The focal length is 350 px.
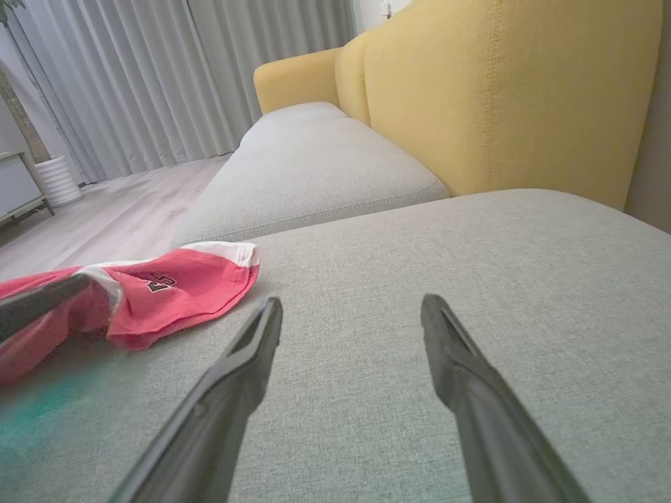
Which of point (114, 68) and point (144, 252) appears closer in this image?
point (144, 252)

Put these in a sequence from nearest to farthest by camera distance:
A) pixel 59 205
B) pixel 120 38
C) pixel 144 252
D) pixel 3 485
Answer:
pixel 3 485 → pixel 144 252 → pixel 59 205 → pixel 120 38

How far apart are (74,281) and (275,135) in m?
1.176

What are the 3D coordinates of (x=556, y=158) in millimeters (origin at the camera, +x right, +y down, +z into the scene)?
(377, -159, 582)

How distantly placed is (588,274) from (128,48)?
4.098 m

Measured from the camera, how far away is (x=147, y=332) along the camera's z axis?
27.4cm

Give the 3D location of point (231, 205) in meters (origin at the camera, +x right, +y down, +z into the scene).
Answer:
(-0.206, -0.090, 0.697)

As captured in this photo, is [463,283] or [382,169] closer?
[463,283]

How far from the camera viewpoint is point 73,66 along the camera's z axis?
10.663 feet

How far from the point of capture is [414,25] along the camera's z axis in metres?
0.810

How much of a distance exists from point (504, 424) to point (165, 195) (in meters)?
2.774

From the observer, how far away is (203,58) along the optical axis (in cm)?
332.5

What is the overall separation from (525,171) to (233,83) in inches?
136.63

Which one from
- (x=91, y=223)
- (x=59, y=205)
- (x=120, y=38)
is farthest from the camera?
(x=120, y=38)

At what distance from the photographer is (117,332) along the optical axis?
265 mm

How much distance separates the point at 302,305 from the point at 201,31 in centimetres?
379.2

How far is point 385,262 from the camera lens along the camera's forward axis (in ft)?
1.096

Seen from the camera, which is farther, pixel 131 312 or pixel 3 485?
pixel 131 312

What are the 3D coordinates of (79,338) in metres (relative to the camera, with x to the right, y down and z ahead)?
(-0.230, 0.078, 0.306)

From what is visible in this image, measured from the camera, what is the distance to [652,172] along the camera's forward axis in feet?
1.915

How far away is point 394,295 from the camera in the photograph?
0.930ft

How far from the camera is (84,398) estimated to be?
0.792 feet

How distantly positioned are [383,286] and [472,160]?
43.6 centimetres
